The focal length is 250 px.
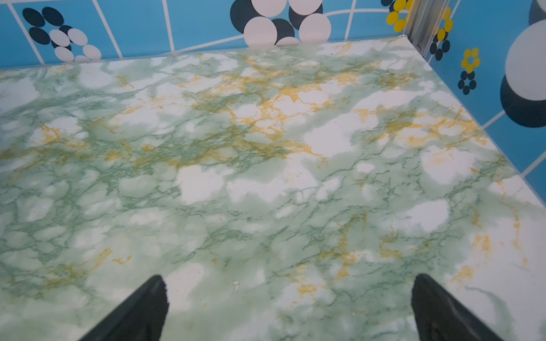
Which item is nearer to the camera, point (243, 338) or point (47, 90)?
point (243, 338)

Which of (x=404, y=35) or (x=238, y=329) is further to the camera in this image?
(x=404, y=35)

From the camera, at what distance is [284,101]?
31.4 cm

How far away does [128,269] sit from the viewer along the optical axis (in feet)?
0.669

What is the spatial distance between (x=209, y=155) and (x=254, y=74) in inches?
5.59

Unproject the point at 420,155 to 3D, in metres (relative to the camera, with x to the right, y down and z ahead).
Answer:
(0.153, -0.016, 0.263)

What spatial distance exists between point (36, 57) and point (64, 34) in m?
0.065

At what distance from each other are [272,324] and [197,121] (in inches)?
8.18

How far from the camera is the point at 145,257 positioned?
0.686ft

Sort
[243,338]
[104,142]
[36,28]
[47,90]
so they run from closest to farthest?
[243,338] → [104,142] → [47,90] → [36,28]

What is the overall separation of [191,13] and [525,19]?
16.92 inches

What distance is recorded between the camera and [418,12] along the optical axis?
1.322 feet

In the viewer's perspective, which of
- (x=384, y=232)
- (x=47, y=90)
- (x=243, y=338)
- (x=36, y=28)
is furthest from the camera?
(x=36, y=28)

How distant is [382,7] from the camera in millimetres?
402

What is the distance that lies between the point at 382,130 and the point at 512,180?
12.4 cm

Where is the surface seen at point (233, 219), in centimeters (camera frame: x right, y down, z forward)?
(-3.4, 3.9, 22.6)

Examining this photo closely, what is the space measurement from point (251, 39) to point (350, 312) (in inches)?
15.28

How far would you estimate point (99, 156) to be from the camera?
0.266m

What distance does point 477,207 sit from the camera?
0.230 m

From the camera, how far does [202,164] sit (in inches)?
10.21

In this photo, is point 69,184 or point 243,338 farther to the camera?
point 69,184

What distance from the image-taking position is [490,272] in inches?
7.88

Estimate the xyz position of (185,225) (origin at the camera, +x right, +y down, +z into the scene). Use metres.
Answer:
(-0.075, 0.043, 0.223)
